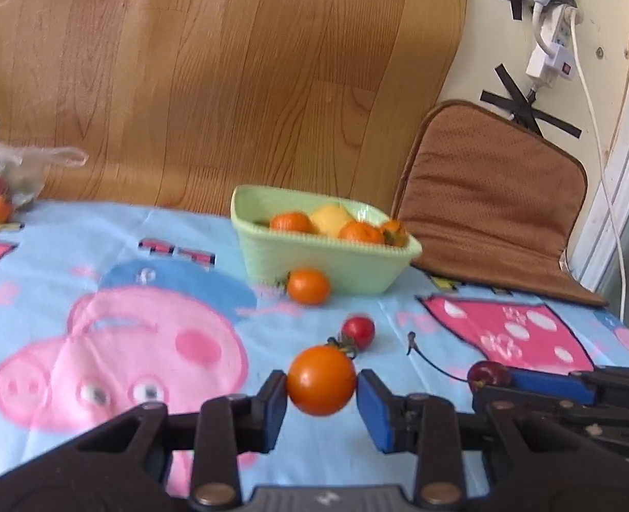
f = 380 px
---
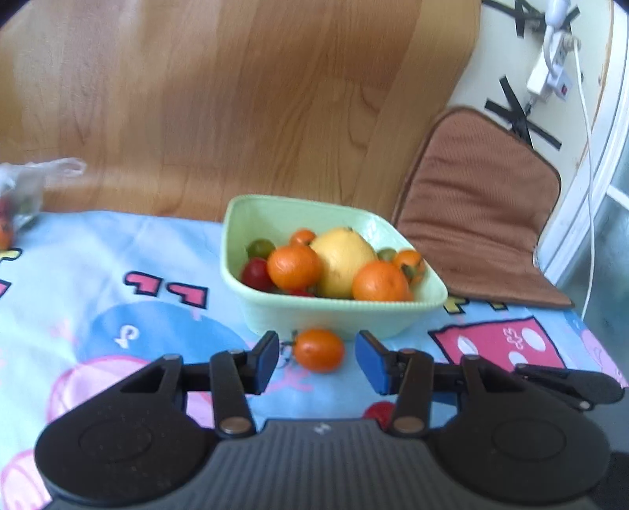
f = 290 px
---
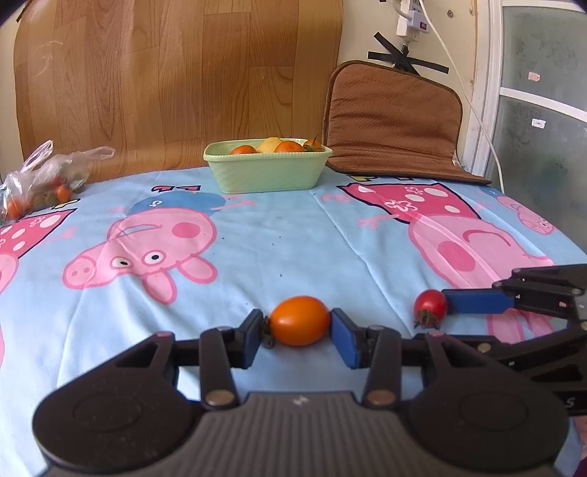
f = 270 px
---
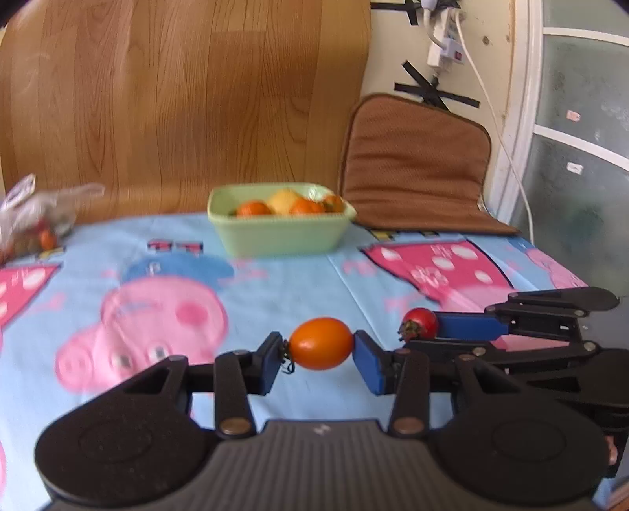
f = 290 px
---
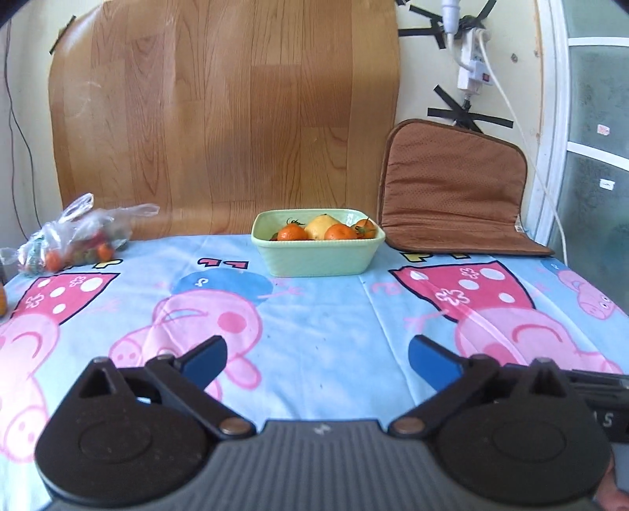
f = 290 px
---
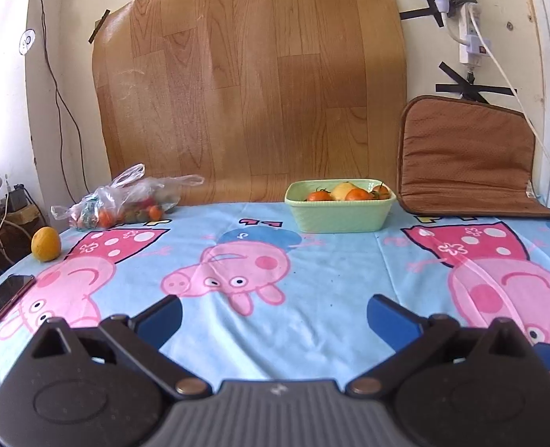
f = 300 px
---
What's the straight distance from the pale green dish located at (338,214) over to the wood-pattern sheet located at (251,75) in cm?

36.7

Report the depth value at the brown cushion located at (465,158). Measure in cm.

55.1

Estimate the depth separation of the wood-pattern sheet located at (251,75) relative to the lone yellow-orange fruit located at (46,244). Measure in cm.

16.3

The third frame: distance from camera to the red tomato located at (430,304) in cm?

16.0

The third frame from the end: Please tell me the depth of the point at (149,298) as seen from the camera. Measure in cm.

24.5

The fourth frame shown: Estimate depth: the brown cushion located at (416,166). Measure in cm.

55.0

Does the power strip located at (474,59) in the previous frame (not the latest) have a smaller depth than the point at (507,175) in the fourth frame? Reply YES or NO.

YES

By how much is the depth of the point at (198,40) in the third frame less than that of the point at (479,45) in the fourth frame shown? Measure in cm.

8.0

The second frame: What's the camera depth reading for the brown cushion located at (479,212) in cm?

43.4

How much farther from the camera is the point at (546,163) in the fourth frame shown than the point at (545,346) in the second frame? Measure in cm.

22.5

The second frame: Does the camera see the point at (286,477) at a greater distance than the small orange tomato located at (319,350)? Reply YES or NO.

NO

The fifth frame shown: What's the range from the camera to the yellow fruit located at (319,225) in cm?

39.5

